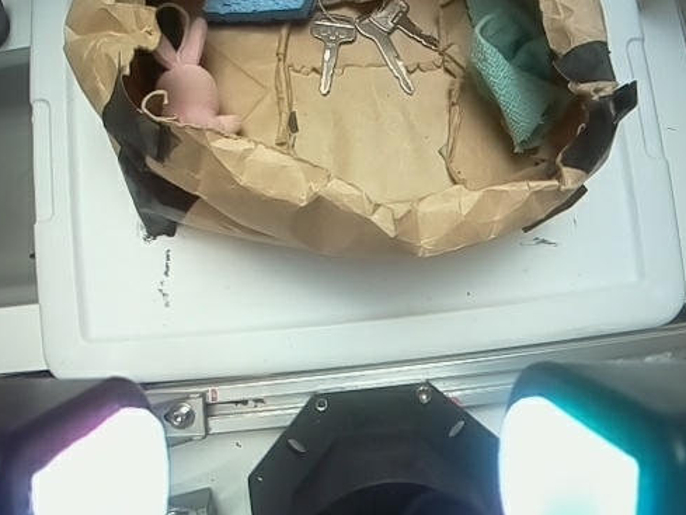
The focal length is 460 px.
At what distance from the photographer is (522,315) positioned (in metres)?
0.294

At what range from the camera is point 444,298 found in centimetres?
29.3

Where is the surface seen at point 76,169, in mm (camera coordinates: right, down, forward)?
(-174, -58, 288)

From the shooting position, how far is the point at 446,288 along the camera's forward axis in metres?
0.293

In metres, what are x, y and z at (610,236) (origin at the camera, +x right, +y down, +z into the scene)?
(0.173, -0.013, 0.299)

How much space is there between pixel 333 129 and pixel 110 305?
7.16 inches

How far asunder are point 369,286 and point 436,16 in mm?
185

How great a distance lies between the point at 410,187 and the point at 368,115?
2.13 inches

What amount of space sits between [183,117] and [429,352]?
0.201 m

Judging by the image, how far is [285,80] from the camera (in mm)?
295

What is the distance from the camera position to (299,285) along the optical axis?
0.953ft

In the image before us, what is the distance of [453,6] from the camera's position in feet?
0.986

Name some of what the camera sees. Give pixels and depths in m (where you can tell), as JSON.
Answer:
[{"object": "blue cloth", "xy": [516, 65]}, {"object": "white lid", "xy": [357, 292], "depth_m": 0.291}, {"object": "paper bowl", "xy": [357, 206]}]

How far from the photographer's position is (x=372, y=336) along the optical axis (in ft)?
0.953

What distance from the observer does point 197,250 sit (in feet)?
0.949
